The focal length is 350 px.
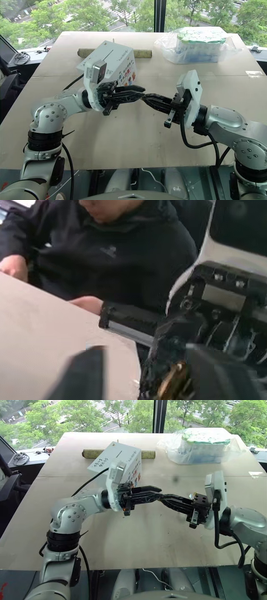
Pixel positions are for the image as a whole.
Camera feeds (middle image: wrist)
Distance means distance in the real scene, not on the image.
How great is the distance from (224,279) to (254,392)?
0.11 metres

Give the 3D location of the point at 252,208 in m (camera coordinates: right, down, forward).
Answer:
(0.052, -0.040, 0.162)

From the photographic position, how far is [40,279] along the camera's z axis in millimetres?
950

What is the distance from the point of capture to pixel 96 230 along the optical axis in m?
0.90

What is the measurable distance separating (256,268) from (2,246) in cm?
89.8

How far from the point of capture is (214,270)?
0.18m

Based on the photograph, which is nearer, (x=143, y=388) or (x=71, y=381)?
(x=71, y=381)

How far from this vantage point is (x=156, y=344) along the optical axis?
5.18 inches

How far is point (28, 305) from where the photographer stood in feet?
1.94

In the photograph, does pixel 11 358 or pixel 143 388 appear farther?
pixel 11 358

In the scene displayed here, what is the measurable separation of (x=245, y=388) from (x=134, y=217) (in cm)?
84.2

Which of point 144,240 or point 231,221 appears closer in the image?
point 231,221

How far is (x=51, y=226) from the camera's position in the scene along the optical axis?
98.0 centimetres

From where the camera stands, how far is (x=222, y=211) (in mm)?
171

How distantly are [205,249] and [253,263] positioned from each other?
2.6cm

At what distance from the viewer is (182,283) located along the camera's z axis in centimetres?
18.9

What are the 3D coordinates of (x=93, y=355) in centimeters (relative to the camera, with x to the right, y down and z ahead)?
(-1.0, 1.3, 8.6)
